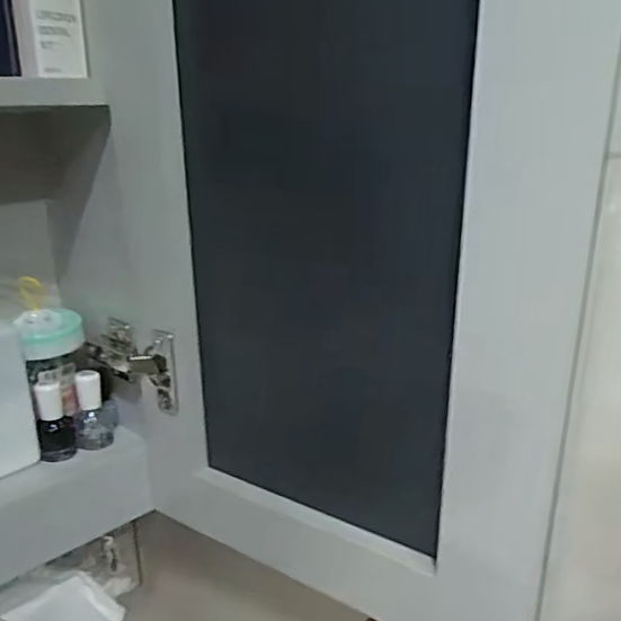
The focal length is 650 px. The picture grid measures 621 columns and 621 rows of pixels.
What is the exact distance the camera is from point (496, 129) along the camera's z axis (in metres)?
0.30

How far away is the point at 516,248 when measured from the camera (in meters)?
0.31

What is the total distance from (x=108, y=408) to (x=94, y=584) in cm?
14.8

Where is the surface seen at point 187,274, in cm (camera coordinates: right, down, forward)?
(-8.6, -2.4, 44.7)

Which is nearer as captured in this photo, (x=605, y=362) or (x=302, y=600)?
(x=605, y=362)

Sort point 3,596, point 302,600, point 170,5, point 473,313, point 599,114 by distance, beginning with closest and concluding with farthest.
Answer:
1. point 599,114
2. point 473,313
3. point 170,5
4. point 3,596
5. point 302,600

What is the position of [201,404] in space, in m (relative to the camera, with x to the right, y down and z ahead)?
(-0.082, 0.070, 0.471)

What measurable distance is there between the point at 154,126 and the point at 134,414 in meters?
0.22

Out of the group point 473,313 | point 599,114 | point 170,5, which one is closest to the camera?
point 599,114

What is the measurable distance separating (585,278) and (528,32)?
10.5cm

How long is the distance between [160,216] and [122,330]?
0.363ft

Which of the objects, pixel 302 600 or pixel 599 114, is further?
pixel 302 600

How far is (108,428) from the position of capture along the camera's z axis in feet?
1.67

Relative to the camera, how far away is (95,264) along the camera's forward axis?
1.597 feet

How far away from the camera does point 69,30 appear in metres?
0.44

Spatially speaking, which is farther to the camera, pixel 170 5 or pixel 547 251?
pixel 170 5

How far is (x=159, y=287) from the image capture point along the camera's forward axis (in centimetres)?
45.1

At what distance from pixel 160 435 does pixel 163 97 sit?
0.788 ft

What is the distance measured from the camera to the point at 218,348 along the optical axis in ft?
1.55

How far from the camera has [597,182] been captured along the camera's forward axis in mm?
293

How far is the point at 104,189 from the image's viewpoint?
18.27 inches

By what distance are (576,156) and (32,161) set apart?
1.309ft

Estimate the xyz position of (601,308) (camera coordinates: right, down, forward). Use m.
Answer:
(0.127, 0.001, 0.302)
